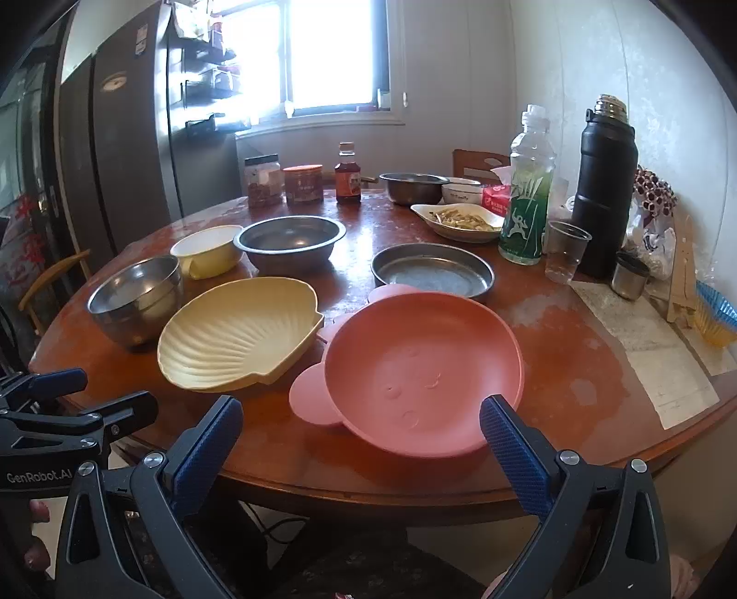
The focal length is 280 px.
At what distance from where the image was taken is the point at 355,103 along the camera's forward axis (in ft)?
3.988

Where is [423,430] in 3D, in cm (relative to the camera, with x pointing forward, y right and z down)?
(16.2, 3.6, 7.1)

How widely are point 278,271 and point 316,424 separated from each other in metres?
0.224

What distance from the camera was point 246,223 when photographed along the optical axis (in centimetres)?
55.7

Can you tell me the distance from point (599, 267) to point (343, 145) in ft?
1.917

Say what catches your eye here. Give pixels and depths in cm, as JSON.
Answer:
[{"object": "shell plate", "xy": [235, 337], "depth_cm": 23.8}, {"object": "pink plate", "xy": [424, 369], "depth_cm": 20.5}]

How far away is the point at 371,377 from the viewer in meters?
0.199

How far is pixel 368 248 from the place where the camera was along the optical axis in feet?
1.340

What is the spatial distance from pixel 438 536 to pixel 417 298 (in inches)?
26.77

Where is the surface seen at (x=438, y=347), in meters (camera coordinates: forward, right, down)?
(0.222, 0.060, 0.026)

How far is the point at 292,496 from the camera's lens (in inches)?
5.30

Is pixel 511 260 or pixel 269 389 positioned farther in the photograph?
pixel 511 260

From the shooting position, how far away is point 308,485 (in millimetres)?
138

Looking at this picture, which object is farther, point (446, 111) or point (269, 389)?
point (446, 111)

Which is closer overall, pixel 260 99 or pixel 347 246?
pixel 347 246

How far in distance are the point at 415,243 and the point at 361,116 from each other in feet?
4.165

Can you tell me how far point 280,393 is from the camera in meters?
0.193

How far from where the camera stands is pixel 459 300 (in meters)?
0.235
